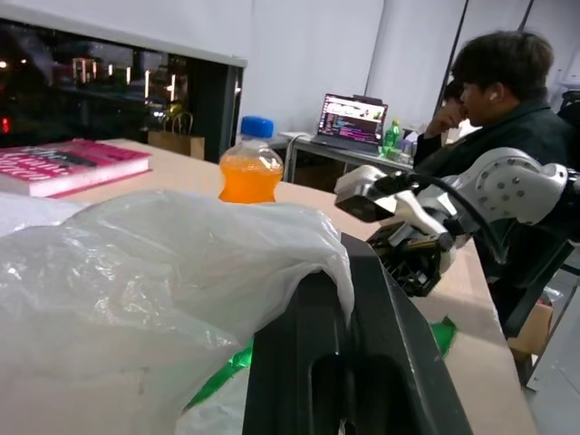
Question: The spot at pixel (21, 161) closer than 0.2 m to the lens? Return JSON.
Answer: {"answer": false}

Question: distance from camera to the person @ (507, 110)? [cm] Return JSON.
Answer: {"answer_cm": 90.9}

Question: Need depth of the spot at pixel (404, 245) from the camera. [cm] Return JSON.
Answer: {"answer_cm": 30.3}

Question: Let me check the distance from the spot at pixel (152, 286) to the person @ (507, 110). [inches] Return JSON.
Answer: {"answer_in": 41.7}

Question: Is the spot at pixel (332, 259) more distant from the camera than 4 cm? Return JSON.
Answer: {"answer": true}

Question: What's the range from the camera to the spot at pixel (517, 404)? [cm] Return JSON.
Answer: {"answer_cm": 27.1}

